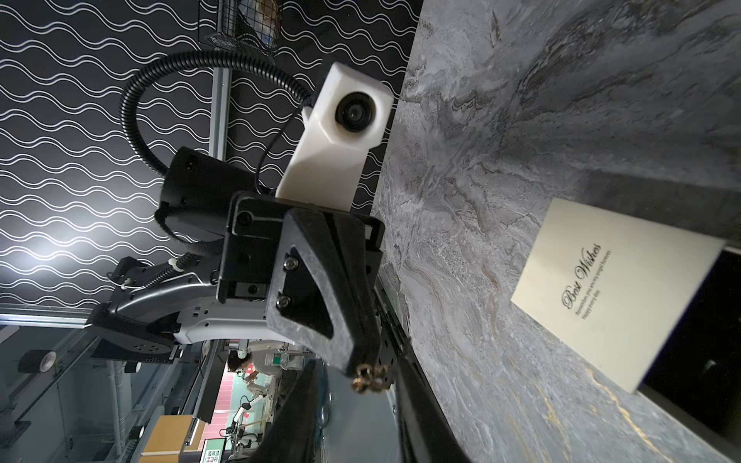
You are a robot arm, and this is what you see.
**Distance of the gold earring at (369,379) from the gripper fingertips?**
about 0.004 metres

